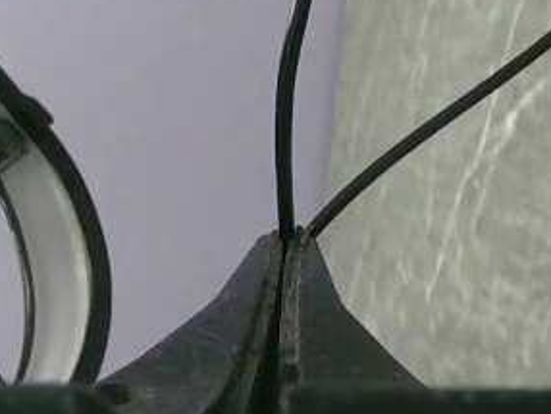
Question: I'd like the distance from the camera to the surface at [266, 268]. (Unit: millimetres) A rough figure will do.
Answer: 119

Question: Between the surface at [299, 258] and the surface at [245, 49], which is nearer the lens?
Answer: surface at [299, 258]

Question: Which is further into the scene, the surface at [157, 126] or the surface at [511, 370]?
Answer: surface at [157, 126]

